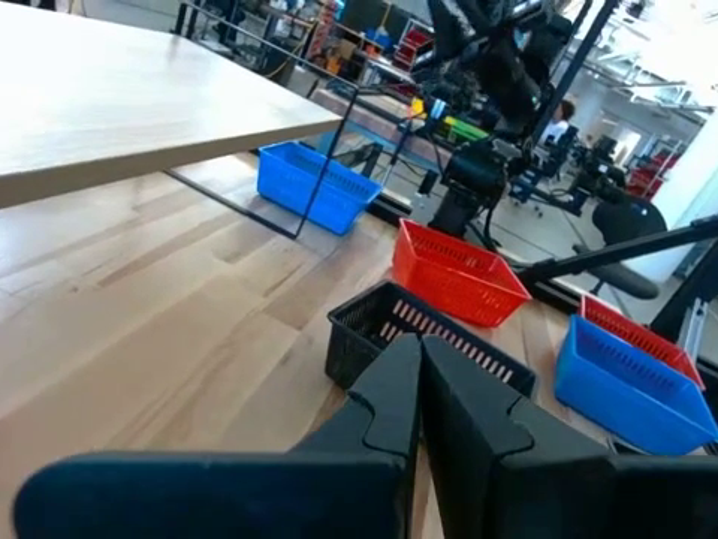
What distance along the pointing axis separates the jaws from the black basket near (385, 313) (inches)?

About 12.0 in

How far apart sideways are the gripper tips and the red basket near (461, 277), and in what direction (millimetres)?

76 mm right

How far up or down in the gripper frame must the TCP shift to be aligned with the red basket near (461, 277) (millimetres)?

134 mm down

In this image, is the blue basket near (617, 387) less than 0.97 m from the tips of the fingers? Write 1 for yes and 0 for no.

1

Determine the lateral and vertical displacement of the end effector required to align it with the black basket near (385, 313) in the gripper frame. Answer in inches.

0.4 in left / 5.0 in down

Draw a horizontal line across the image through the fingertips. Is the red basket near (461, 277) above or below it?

Above

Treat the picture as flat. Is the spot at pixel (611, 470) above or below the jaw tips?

Below

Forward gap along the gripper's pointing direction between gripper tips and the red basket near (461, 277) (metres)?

About 0.414 m

